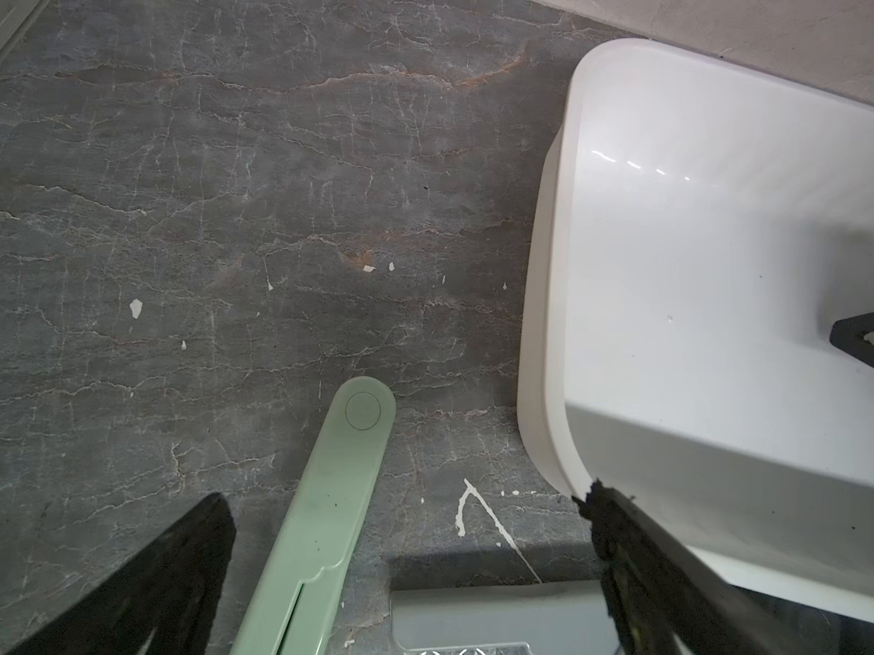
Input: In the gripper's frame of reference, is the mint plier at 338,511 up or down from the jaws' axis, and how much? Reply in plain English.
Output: The up/down offset of the mint plier at 338,511 from the tool axis, in the gripper frame, is 5.7 cm down.
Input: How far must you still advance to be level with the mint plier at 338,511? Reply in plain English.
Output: The mint plier at 338,511 is 4.5 cm ahead.
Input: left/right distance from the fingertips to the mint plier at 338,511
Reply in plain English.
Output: Roughly 3.3 cm to the left for the mint plier at 338,511.
